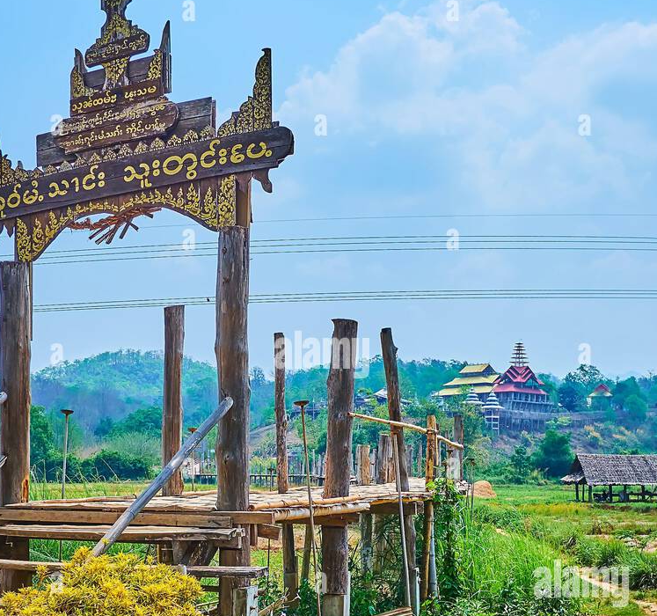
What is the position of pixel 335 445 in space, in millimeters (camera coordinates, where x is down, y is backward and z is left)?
(1326, -8734, -67)

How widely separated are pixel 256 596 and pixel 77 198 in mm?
3742

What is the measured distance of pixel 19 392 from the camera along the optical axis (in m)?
7.92

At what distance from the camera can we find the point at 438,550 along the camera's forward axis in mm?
10926

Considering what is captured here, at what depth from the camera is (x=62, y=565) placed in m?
5.09

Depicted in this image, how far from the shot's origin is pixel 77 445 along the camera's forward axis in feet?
166

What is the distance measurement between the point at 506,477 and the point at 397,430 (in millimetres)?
43397

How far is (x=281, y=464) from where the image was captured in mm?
11106

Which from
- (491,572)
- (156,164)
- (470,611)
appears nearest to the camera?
(156,164)

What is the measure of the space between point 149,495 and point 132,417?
4569 centimetres

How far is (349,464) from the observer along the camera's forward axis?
8695 millimetres

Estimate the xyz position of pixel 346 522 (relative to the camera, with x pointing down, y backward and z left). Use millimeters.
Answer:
(2083, -8764, -171)

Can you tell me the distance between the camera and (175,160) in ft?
24.5

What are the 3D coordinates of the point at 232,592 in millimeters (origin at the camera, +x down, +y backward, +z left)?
(1967, -6182, 664)

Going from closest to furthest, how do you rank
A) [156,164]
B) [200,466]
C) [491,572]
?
[156,164] < [491,572] < [200,466]

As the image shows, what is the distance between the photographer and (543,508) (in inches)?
1381

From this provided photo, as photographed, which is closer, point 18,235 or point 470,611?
point 18,235

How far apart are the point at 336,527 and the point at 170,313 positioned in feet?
9.77

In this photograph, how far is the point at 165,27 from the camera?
7673 mm

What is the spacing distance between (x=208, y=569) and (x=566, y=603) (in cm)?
721

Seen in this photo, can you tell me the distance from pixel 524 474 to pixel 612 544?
3176cm

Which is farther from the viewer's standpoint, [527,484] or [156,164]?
[527,484]
